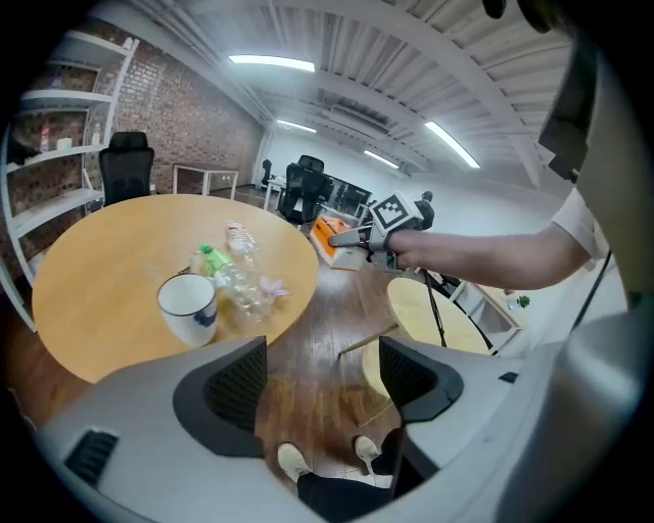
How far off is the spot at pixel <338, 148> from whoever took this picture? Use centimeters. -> 481.9 centimeters
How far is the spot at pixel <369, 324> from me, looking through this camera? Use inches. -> 55.9 inches
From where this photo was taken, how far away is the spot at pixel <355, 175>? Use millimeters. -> 5307 millimeters
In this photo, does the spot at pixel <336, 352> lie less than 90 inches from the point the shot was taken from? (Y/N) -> Y
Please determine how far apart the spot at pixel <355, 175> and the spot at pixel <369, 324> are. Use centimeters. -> 543.4 centimeters
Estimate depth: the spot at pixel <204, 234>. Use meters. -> 0.448 meters
